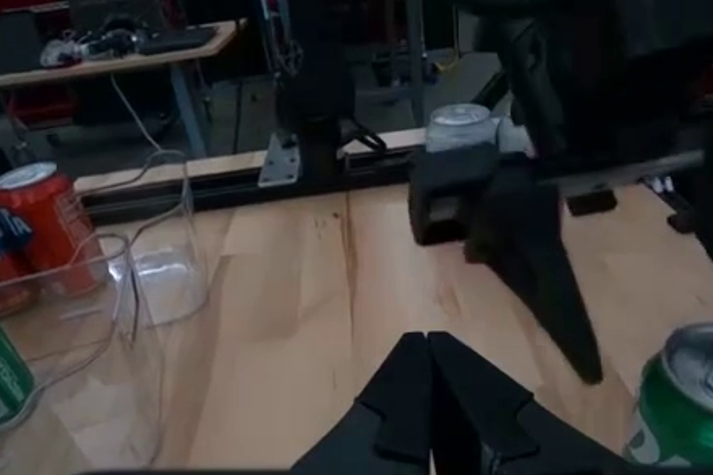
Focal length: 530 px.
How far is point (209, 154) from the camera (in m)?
2.86
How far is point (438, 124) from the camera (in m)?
0.48
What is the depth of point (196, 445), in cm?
36.1
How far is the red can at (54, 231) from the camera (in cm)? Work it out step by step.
Actual size ≈ 13.2 cm
Opposite edges: (22, 167), (85, 292)
Size in pixels = sqrt((85 - 22)^2 + (292 - 167)^2) = 140 px
Distance from the camera = focal length * actual size / size in pixels = 530 * 13.2 / 140 = 50.0 cm
